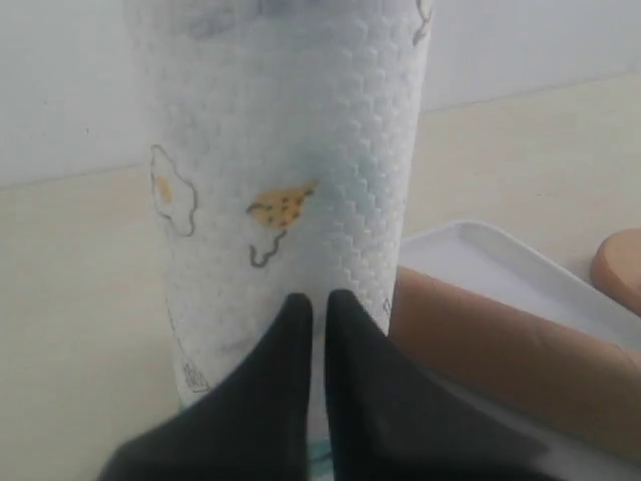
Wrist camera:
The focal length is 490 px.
The tray @ (482, 246): still ahead of the fingertips after they advance 37 centimetres in the direction they face?
(A) Yes
(B) No

B

The gripper tips — how far from the paper towel roll @ (290, 150)? Roughly is fine.

5 centimetres

Which way to the tray @ (482, 246) from the tool tip, left or right?
(A) right
(B) left

A

